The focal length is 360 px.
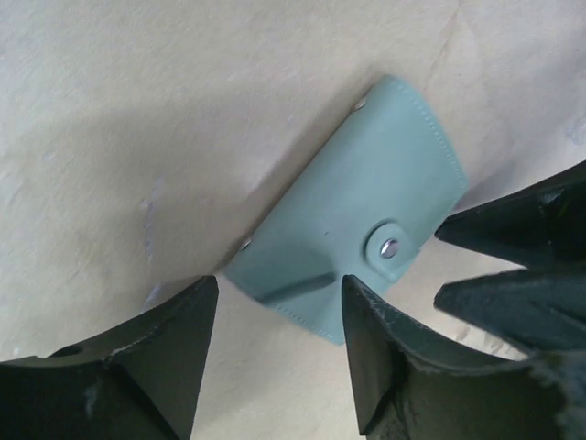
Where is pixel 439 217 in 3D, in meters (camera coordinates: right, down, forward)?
(0.070, -0.003, 0.176)

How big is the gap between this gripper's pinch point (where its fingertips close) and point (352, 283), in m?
0.033

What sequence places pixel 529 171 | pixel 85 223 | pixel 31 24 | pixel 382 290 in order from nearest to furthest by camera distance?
1. pixel 31 24
2. pixel 85 223
3. pixel 382 290
4. pixel 529 171

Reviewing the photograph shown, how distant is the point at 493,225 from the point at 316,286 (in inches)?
3.91

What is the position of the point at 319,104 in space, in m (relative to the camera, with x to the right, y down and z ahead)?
(0.009, -0.048, 0.144)

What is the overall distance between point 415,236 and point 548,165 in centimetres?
14.6

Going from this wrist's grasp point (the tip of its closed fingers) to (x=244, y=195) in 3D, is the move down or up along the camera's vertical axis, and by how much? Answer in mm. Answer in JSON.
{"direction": "up", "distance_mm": 36}

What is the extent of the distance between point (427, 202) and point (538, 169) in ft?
0.428

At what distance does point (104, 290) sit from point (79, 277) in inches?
0.40

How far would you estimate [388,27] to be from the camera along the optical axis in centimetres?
14.6

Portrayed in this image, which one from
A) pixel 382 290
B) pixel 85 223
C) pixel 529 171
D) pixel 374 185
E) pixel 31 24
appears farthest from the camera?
pixel 529 171

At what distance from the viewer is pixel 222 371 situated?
0.571ft

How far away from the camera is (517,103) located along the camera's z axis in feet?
0.668

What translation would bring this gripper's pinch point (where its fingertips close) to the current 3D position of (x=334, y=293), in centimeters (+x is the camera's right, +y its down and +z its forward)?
(2.5, 0.7, 1.4)

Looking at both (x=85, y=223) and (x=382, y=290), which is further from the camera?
(x=382, y=290)

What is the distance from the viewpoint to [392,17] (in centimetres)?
14.5

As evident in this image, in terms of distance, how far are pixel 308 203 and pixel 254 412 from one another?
0.128 metres

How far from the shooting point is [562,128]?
0.236 m

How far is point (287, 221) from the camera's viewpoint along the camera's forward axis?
0.475 feet

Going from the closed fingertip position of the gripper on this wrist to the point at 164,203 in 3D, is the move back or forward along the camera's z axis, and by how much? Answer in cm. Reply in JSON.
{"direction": "back", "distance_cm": 1.9}

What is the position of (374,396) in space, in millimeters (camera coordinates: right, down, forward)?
(20, 44, 91)

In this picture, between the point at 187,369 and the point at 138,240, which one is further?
the point at 138,240

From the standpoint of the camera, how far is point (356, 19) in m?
0.138

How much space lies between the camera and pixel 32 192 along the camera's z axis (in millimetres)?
109

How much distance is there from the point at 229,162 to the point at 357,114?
57 millimetres

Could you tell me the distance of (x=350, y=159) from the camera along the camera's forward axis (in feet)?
0.472
